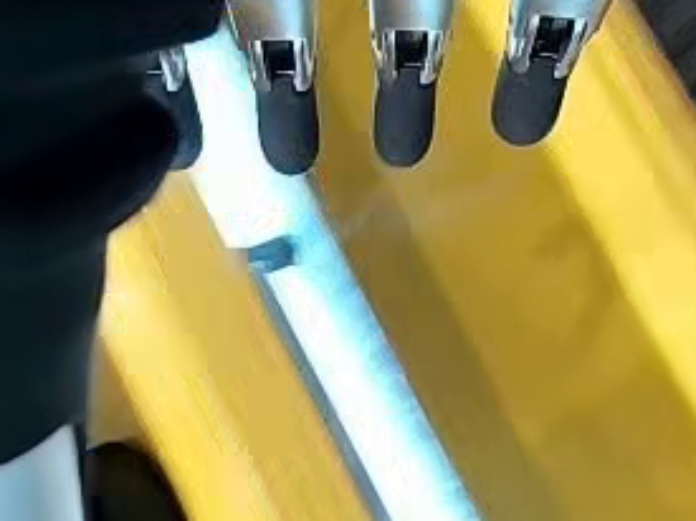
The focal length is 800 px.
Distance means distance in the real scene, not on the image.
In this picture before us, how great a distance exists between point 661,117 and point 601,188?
0.069 metres

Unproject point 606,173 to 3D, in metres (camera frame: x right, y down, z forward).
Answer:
(0.192, -0.065, 0.590)

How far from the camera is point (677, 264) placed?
562 millimetres

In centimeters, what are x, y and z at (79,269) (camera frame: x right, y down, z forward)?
(-2.2, 0.1, 6.7)

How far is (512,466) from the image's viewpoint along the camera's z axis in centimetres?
79.4

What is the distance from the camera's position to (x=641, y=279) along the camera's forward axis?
23.36 inches

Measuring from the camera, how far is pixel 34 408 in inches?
2.84

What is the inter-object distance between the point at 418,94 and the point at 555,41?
0.133 ft

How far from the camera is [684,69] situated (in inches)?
28.77

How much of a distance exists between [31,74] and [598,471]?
0.711 meters

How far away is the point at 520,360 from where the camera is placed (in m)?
0.734

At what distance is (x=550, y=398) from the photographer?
71.8 centimetres

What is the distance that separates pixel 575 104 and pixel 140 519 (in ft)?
1.368

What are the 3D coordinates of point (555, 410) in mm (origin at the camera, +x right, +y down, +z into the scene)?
(190, 138, 716)

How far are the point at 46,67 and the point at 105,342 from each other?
0.420 m

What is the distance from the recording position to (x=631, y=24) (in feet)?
1.873

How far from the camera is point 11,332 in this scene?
0.066 meters

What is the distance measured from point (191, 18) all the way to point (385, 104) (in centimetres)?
12.4
